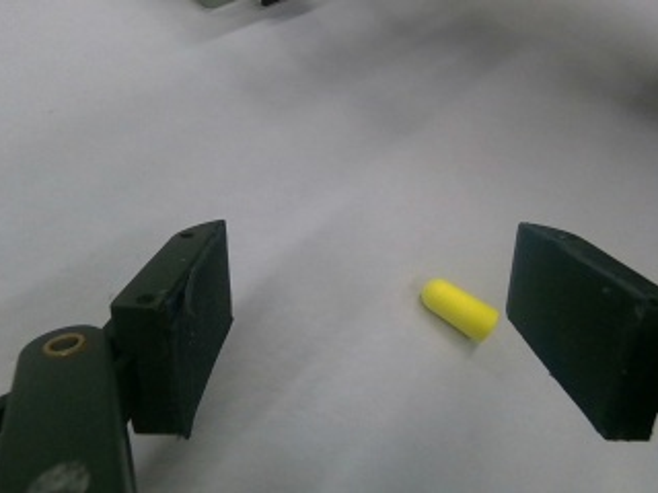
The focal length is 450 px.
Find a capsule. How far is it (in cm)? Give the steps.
Pixel: (459, 309)
Opposite edges: (422, 288), (493, 329)
Size in pixels = sqrt((493 - 422)^2 + (329 - 288)^2) = 82 px
Real size: about 2.6 cm
Depth = focal length * real size / size in pixels = 450 * 2.6 / 82 = 14.3 cm
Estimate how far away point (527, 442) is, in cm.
14.3
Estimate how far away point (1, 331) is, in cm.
11.0
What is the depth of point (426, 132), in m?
0.196
